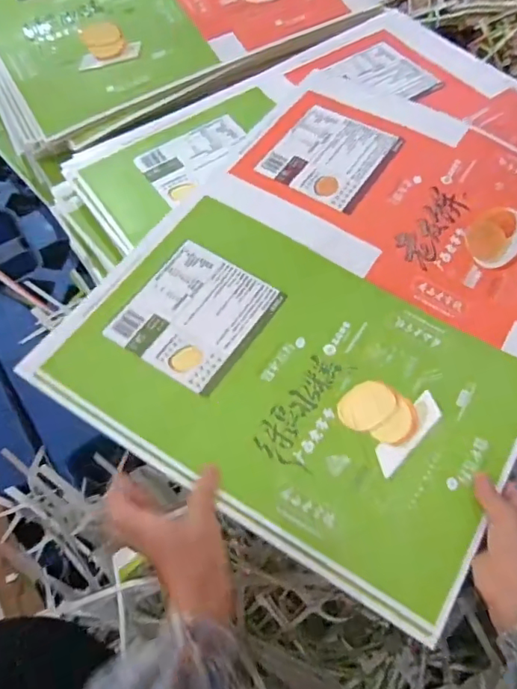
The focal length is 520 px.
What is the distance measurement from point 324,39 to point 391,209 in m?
0.398

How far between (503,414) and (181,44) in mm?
757

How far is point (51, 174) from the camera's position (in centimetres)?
83.9

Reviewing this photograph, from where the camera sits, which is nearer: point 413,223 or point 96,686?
point 96,686

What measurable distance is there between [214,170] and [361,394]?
375mm

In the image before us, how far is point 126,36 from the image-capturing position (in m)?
0.881

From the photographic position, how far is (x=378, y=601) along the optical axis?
0.423 m

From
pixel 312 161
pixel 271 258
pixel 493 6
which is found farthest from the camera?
pixel 493 6

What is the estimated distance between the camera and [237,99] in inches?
32.24

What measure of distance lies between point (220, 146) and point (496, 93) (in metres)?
0.415

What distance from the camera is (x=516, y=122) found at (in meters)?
0.756

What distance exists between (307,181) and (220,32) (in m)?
0.373

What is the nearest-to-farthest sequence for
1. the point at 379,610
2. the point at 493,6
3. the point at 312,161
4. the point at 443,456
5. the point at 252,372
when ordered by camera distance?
the point at 379,610, the point at 443,456, the point at 252,372, the point at 312,161, the point at 493,6

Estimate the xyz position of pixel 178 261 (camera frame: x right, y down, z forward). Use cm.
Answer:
(-9.6, -9.9, 64.4)

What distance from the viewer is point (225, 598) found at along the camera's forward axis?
0.390m

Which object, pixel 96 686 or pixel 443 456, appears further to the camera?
pixel 443 456

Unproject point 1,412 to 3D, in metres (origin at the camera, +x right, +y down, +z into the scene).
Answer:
(-0.378, 0.103, 0.787)

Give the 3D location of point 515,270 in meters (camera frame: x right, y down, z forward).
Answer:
(0.313, -0.089, 0.629)

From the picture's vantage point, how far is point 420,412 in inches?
21.16

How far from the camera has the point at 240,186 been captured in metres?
0.697

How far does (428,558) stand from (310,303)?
302 mm

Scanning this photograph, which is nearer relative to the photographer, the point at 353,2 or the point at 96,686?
the point at 96,686

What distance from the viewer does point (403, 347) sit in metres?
0.580
